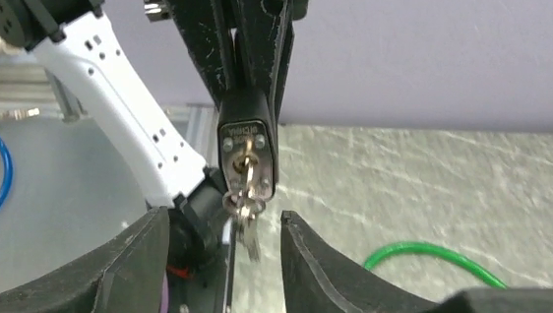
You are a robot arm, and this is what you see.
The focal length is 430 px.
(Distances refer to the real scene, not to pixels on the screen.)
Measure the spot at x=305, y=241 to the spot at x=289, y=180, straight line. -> 22 inches
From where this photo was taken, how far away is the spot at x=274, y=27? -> 6 inches
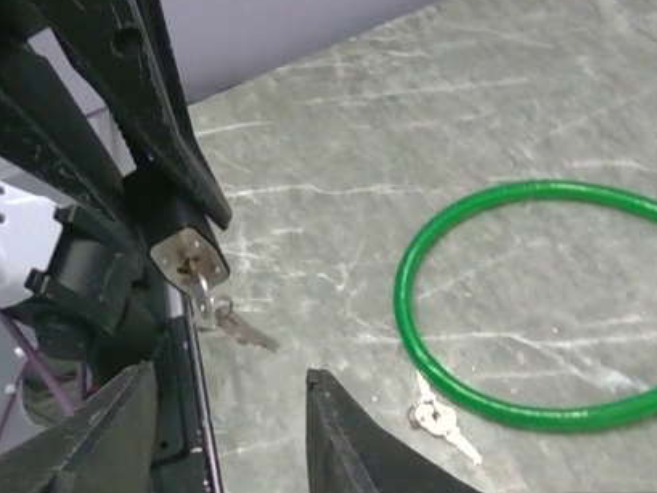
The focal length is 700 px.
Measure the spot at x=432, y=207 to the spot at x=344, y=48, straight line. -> 8 inches
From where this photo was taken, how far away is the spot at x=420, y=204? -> 22 inches
